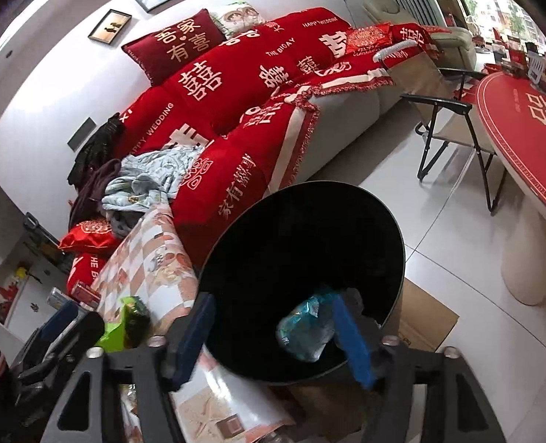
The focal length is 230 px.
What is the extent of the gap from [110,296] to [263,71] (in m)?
1.429

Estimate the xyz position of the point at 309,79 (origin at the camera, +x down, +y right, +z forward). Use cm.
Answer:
(-84.0, 21.4, 113.2)

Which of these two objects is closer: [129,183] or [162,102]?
[129,183]

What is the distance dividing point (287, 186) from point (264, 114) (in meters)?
0.371

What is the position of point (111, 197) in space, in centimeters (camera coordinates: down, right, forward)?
(-11.8, -68.8, 78.6)

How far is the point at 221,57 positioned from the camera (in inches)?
44.98

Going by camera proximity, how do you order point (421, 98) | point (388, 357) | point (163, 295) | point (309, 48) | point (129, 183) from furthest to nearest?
point (309, 48), point (129, 183), point (421, 98), point (163, 295), point (388, 357)

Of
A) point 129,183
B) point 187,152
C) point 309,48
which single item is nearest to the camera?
point 129,183

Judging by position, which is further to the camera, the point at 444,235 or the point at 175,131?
the point at 175,131

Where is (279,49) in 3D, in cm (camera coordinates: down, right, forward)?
(-119.8, 4.7, 123.4)

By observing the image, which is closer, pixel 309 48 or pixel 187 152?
pixel 187 152

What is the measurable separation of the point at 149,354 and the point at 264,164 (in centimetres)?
85.4

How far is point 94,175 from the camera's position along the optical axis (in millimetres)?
852

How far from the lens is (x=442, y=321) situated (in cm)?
28.2

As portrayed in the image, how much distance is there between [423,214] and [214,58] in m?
1.443

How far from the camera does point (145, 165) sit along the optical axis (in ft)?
3.419

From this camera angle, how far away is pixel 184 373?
6.3cm

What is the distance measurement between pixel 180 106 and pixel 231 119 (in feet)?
1.097

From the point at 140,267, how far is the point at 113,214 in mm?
582

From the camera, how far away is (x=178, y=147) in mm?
1143

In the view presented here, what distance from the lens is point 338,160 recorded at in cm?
122.5

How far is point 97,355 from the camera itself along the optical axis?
5.3 cm

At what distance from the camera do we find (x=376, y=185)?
0.988 meters
